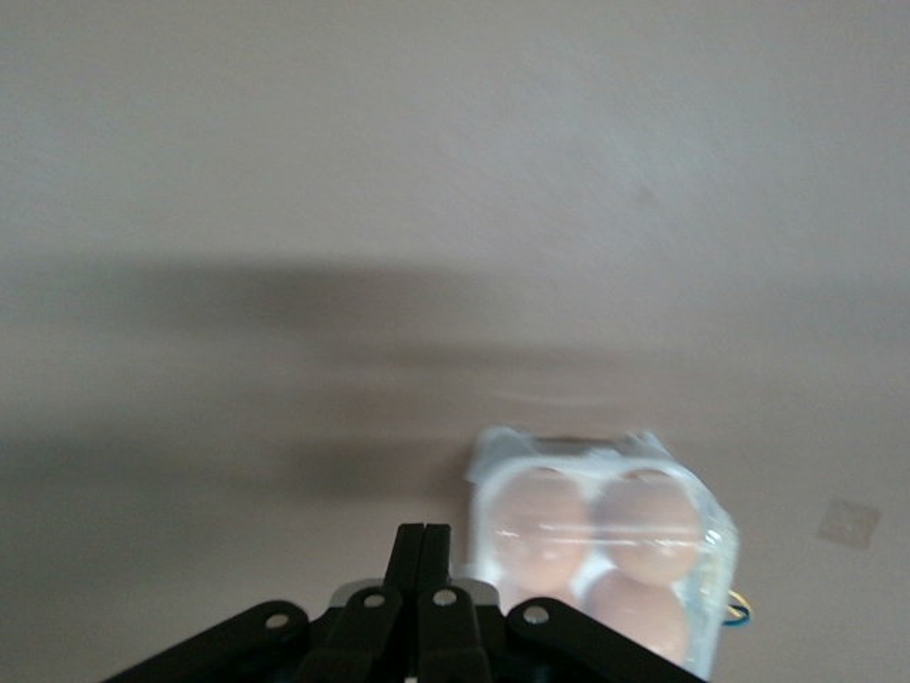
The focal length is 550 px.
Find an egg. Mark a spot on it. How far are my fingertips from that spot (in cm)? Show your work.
Where the fingertips would meet: pixel (424, 556), depth ≈ 16.4 cm
Egg: pixel (538, 512), depth ≈ 22.1 cm
Forward = object depth - fingertip depth = 22.1 - 16.4 = 5.7 cm
Right of the fingertips ≈ 4.2 cm
Down from the fingertips ≈ 0.4 cm
Total distance = sqrt(forward^2 + right^2 + down^2) = sqrt(5.7^2 + 4.2^2 + 0.4^2) = 7.1 cm
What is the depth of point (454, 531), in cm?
26.9
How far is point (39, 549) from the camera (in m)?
0.26
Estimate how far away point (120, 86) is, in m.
0.22
